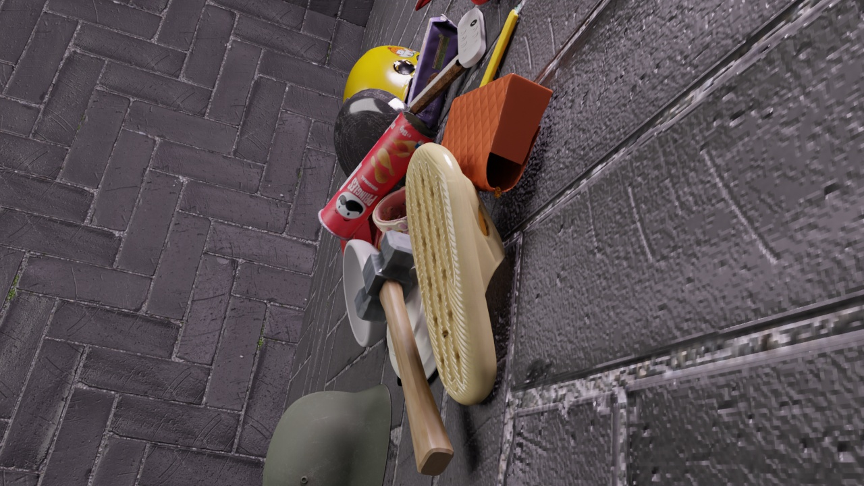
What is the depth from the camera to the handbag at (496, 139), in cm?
65.5
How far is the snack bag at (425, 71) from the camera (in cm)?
106.8
